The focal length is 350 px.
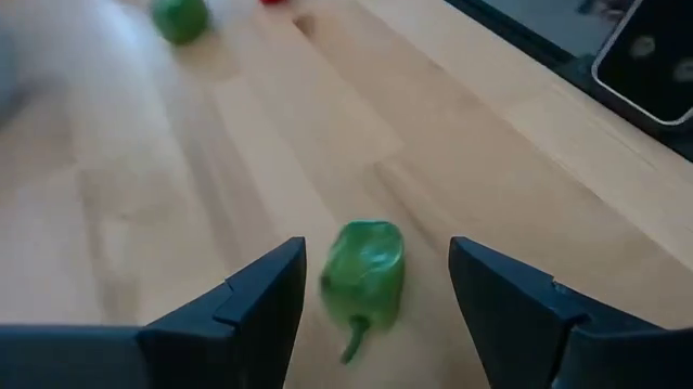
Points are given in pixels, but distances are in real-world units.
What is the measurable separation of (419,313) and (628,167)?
0.357 ft

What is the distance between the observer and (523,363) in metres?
0.071

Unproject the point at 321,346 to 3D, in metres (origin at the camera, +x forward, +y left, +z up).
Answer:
(0.118, 0.008, -0.051)

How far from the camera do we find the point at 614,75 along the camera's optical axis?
0.152 metres

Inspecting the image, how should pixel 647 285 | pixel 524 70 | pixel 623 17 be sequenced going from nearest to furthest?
pixel 647 285 → pixel 623 17 → pixel 524 70

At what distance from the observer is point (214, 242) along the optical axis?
14.4 cm

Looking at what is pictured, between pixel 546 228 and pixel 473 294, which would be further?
pixel 546 228

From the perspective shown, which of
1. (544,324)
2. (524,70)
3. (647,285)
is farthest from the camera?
(524,70)

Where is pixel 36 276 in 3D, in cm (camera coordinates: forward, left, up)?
(14.4, 12.8, -3.4)

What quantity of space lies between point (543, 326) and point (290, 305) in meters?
0.054

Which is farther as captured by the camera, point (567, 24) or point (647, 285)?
point (567, 24)

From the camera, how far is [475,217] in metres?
0.139

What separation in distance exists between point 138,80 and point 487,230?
8.41 inches

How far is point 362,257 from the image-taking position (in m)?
0.110

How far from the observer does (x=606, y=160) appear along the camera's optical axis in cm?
14.7

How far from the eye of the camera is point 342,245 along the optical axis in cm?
11.3

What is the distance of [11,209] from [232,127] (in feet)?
0.360

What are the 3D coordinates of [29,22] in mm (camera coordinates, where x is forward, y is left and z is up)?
(267, 240, 130)

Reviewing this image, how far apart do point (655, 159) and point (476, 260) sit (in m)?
0.115

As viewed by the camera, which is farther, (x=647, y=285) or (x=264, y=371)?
(x=647, y=285)

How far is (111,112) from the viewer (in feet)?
0.651

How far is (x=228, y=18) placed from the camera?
0.242 metres

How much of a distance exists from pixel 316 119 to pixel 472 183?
0.269ft
